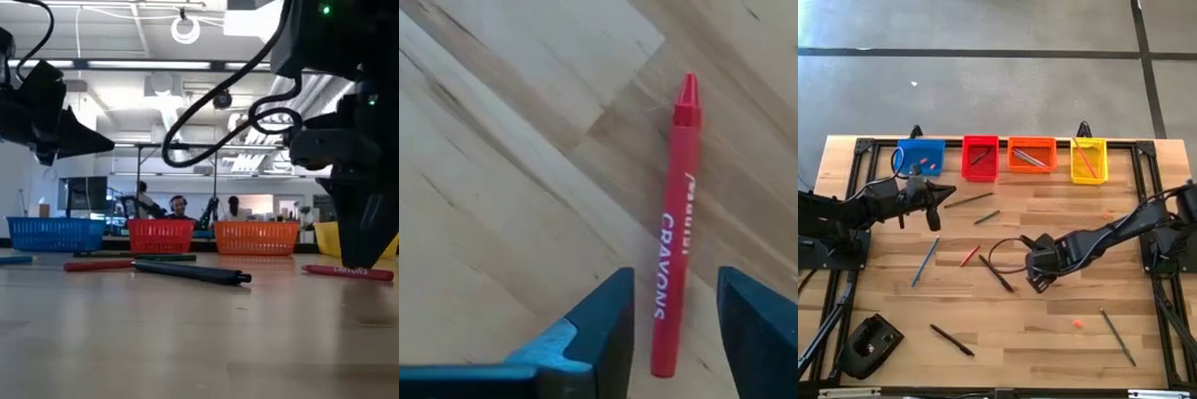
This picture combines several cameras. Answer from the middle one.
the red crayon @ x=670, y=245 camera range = 110 millimeters
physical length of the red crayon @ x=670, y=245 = 89 millimeters
